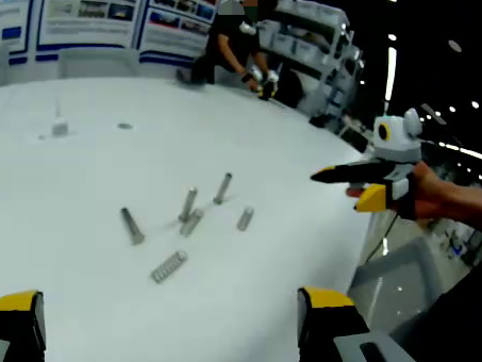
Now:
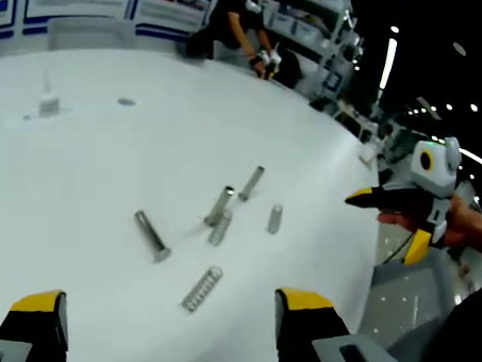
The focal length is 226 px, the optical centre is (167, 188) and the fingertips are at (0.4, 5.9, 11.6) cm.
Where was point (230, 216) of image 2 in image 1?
[201, 214]
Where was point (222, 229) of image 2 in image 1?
[193, 224]
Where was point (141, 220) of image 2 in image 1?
[124, 214]
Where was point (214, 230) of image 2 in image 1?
[185, 224]
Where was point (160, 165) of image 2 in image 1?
[146, 175]
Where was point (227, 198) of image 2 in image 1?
[193, 196]
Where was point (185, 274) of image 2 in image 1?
[156, 255]
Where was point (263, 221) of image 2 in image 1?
[234, 220]
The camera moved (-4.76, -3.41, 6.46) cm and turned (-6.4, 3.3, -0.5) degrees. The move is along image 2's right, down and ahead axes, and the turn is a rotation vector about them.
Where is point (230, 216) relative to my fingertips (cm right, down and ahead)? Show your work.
In image 1: (201, 214)
Lens distortion: small
Without the rotation = (201, 214) rotated by (6.4, -3.3, 0.5) degrees = (187, 189)
Parallax in x = 187 - 230 = -43 px
Pixels from centre = 187 - 167 = 20 px
Depth = (focal length * move right - pixels from centre * move ahead) / parallax = (226 * (-4.76) - 20 * 6.46) / (-43) = (-1075.76 - 129.2) / (-43) = -1204.96 / (-43) = 28.0 cm
Right of the camera: about 8.1 cm
Down from the camera: about 3.6 cm
Offset = (right, down, depth) - fingertips = (8.1, 3.6, 28.0) - (0.4, 5.9, 11.6) = (7.7, -2.3, 16.4) cm
Between the fingers? no
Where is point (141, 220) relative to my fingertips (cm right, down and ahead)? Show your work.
In image 1: (124, 214)
Lens distortion: small
Without the rotation = (124, 214) rotated by (6.4, -3.3, 0.5) degrees = (111, 188)
Parallax in y = 188 - 220 = -32 px
Pixels from centre = 188 - 188 = 0 px
Depth = (focal length * move down - pixels from centre * move ahead) / parallax = (226 * (-3.41) - 0 * 6.46) / (-32) = (-770.66 - 0) / (-32) = -770.66 / (-32) = 24.1 cm
Right of the camera = (x - centre x) * depth / focal length = (141 - 167) * 24.1 / 226 = -2.8 cm
Down from the camera = (y - centre y) * depth / focal length = (220 - 188) * 24.1 / 226 = 3.4 cm
Offset = (right, down, depth) - fingertips = (-2.8, 3.4, 24.1) - (0.4, 5.9, 11.6) = (-3.2, -2.5, 12.5) cm
Between the fingers? no
